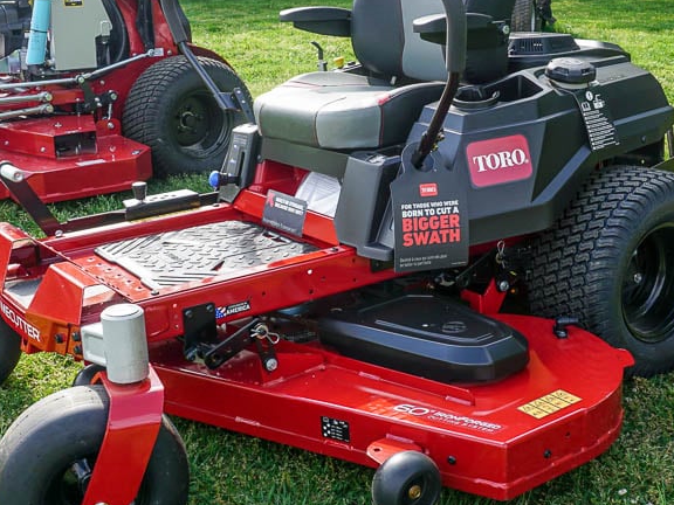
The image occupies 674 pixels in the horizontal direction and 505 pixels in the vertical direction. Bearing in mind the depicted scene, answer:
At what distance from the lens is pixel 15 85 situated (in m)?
5.74

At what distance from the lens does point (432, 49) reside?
3.93 meters

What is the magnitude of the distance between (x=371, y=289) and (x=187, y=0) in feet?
39.0

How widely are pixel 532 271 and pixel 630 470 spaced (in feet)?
2.64

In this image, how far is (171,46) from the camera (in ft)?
21.2

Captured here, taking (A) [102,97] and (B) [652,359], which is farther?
(A) [102,97]

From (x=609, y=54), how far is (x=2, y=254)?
2.40m

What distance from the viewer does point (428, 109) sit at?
3.35 meters

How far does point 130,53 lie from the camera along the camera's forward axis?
20.7ft

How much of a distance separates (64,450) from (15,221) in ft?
10.3

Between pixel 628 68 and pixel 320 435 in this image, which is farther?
pixel 628 68

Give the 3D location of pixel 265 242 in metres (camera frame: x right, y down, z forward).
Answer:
(-0.25, -0.03, 3.49)

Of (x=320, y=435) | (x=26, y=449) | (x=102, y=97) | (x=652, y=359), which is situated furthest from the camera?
(x=102, y=97)

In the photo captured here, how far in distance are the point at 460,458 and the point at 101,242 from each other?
4.81 feet

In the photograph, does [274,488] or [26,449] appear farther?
[274,488]

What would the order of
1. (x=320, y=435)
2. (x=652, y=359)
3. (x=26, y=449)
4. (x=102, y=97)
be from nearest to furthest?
(x=26, y=449) → (x=320, y=435) → (x=652, y=359) → (x=102, y=97)

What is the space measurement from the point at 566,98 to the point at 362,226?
2.84ft

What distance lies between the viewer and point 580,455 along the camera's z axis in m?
2.85

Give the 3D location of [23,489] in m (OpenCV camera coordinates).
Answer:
(-0.74, 0.56, 2.45)

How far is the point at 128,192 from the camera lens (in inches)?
233

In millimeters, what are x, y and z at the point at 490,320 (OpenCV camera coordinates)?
(468, 208, 3128)

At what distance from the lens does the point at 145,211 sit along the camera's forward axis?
361cm

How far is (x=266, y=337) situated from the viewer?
124 inches
